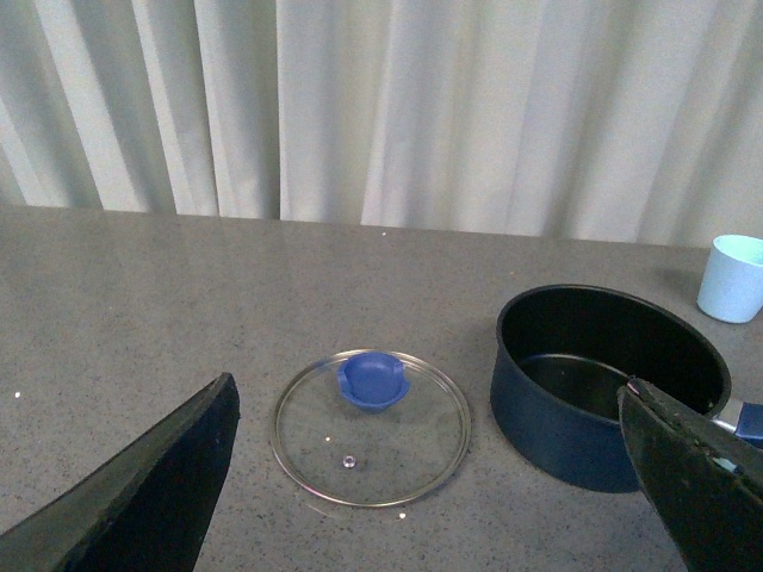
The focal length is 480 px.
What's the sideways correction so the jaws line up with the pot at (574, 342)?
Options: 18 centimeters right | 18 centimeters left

18 centimeters right

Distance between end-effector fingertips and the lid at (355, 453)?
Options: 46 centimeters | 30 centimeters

30 centimeters

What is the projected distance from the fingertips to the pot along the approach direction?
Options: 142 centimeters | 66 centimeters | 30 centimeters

30 centimeters

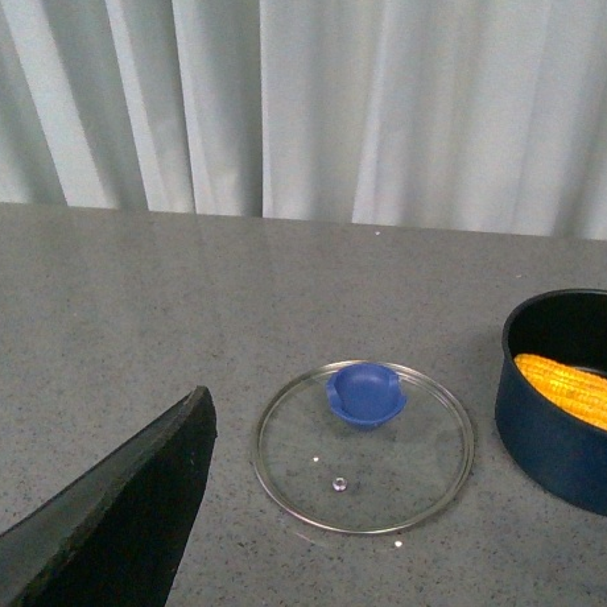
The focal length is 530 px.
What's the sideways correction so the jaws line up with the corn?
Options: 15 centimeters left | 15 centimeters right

15 centimeters right

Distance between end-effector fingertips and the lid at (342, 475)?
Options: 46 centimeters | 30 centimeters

30 centimeters

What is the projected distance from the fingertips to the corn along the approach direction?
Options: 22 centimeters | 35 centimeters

22 centimeters

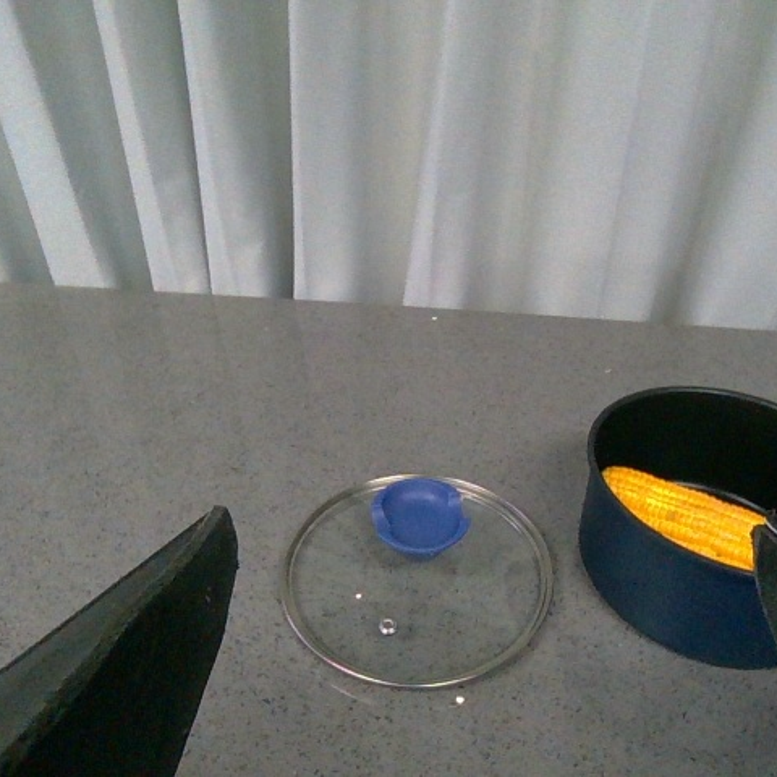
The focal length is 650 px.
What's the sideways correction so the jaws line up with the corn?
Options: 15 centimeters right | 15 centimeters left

15 centimeters right

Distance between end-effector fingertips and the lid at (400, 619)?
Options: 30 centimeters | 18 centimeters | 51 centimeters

30 centimeters

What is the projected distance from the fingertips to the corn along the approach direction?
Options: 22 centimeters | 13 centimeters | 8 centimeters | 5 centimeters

22 centimeters

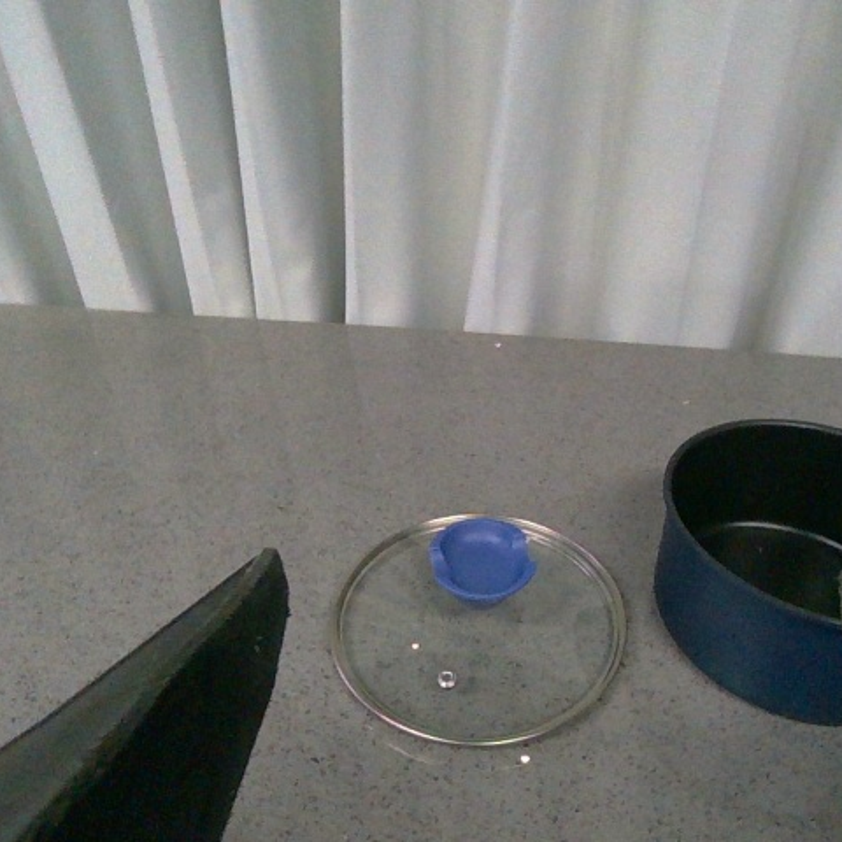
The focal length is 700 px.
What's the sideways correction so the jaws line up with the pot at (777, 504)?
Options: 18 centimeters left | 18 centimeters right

18 centimeters right

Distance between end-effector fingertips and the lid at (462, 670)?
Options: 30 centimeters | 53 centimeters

30 centimeters

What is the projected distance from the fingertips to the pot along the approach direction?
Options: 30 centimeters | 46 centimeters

30 centimeters

